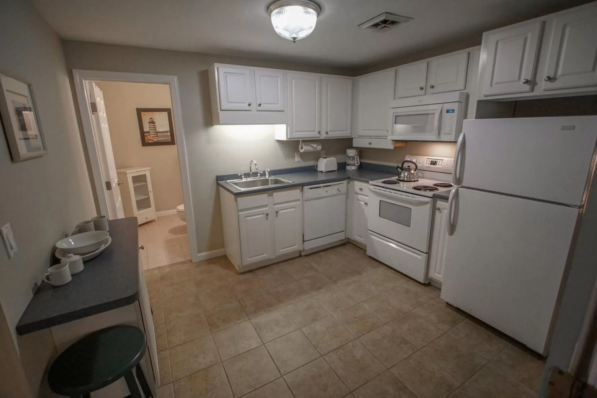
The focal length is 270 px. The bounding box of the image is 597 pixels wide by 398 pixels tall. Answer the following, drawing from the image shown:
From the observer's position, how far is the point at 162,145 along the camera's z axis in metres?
4.80

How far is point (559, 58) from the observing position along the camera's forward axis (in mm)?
1775

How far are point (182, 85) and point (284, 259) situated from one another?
2204 millimetres

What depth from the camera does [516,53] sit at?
1957mm

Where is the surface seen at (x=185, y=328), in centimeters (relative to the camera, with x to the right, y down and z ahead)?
(-91, 104, 220)

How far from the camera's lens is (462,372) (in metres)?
1.76

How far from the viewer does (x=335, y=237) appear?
3.51 m

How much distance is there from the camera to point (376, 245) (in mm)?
3107

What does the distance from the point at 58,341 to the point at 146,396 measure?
49 centimetres

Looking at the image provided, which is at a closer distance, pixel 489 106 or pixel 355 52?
pixel 489 106

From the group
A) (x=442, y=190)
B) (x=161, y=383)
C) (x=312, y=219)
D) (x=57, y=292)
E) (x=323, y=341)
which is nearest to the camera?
(x=57, y=292)

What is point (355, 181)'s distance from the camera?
3332mm

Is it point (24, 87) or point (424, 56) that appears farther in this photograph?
point (424, 56)

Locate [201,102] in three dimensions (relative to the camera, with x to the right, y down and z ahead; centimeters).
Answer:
(-105, -105, 295)

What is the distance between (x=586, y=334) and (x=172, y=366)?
83.3 inches

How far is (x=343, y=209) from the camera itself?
11.4ft

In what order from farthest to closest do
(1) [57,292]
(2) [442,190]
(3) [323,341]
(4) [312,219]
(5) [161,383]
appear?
(4) [312,219], (2) [442,190], (3) [323,341], (5) [161,383], (1) [57,292]

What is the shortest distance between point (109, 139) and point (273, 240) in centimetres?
231

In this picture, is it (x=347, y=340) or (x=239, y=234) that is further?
(x=239, y=234)

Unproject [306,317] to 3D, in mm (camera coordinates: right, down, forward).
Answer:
(64, 994, 2295)

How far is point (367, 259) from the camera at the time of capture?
3.23 metres

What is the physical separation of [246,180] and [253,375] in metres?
2.06

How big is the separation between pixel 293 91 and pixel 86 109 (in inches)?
80.0
